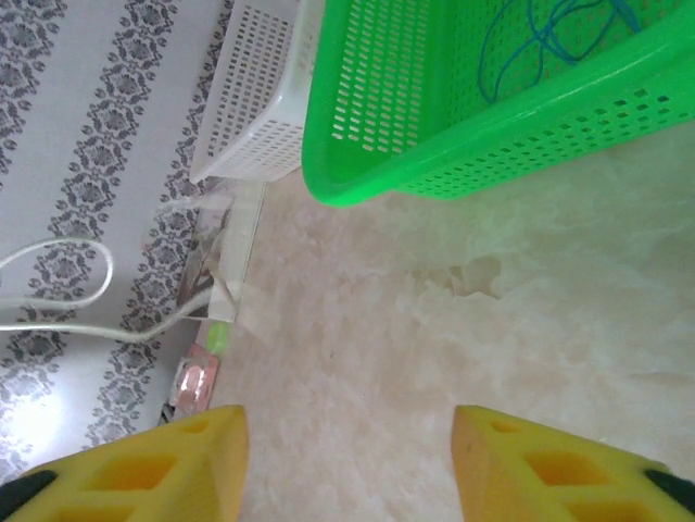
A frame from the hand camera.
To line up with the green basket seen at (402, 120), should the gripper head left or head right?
right
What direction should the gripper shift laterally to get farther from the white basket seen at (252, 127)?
right
